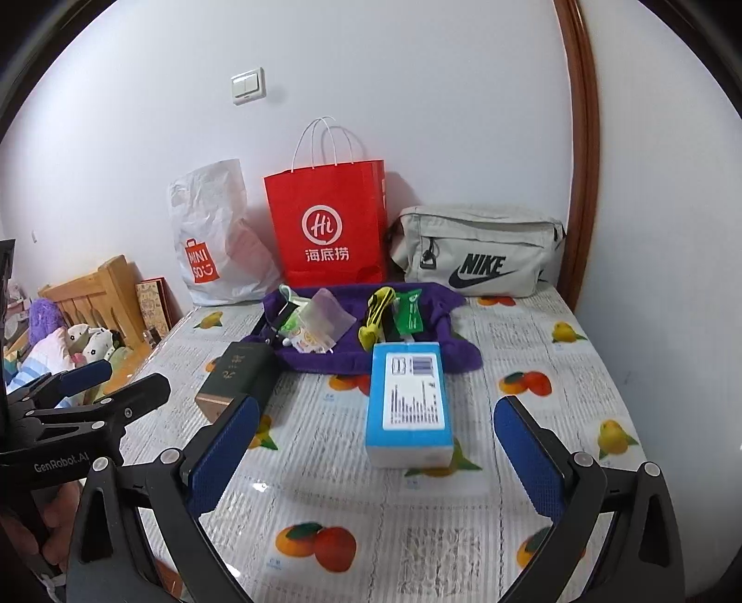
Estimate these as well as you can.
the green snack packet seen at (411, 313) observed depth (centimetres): 44.8
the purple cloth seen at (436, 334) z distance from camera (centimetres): 44.7
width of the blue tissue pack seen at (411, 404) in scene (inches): 3.5
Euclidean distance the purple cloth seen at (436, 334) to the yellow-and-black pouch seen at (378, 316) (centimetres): 10.1
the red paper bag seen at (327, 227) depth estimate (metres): 0.550
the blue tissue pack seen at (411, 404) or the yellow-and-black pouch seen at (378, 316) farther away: yellow-and-black pouch
